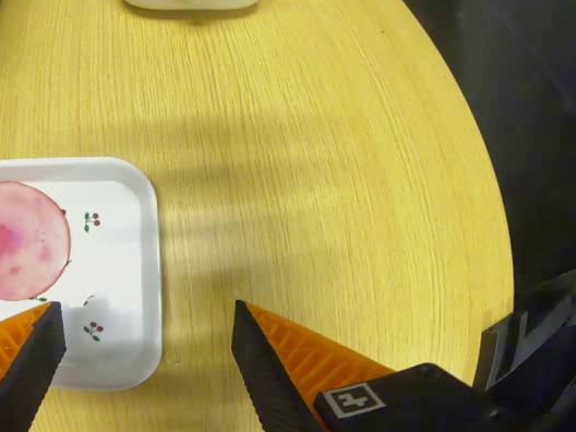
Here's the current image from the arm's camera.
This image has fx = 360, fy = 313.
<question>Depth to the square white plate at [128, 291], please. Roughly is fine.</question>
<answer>19 centimetres.</answer>
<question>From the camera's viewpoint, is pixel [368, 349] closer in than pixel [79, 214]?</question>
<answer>Nope.</answer>
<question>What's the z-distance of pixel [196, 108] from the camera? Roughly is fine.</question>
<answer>23 centimetres.</answer>
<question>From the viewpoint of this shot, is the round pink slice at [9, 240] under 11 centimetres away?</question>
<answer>Nope.</answer>
